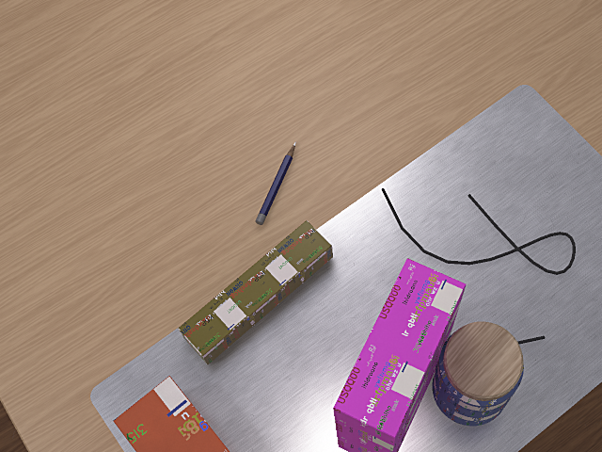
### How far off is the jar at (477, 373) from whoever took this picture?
~0.862 m

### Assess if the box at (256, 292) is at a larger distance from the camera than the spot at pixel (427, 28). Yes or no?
no

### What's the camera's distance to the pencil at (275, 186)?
~1.085 m

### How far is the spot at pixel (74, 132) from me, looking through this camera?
~1.144 m

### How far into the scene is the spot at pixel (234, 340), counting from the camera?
~1.016 m

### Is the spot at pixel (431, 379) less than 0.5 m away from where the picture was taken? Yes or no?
no

